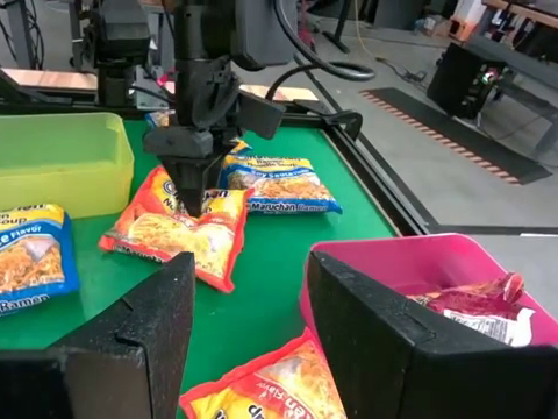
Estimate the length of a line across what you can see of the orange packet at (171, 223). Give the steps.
True span ~ 12.7 cm
Opposite edges: (123, 210), (242, 243)
Apparent span = sqrt((242 - 123)**2 + (243 - 210)**2) = 123 px
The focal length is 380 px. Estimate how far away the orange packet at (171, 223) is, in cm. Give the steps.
Depth = focal length * true span / apparent span = 380 * 12.7 / 123 = 39.2 cm
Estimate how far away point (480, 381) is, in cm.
4.5
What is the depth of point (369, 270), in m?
0.377
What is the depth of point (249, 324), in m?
0.343
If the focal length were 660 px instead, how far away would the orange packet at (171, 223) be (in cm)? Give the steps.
Depth = focal length * true span / apparent span = 660 * 12.7 / 123 = 68.1 cm
